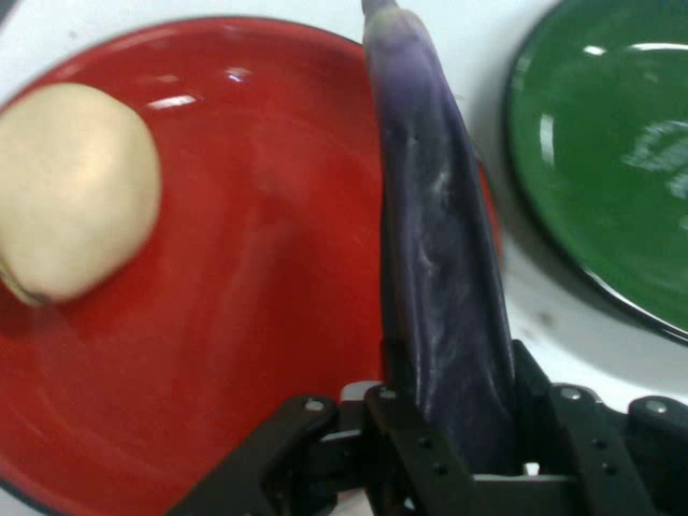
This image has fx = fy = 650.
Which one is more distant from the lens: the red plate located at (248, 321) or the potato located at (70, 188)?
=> red plate
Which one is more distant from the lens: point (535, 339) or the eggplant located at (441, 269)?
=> point (535, 339)
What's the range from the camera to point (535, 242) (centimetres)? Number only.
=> 31.3
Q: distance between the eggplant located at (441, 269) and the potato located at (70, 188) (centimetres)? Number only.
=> 15.6
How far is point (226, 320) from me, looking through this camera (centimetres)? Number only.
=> 29.2
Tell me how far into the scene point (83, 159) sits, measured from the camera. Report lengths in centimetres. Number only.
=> 25.2
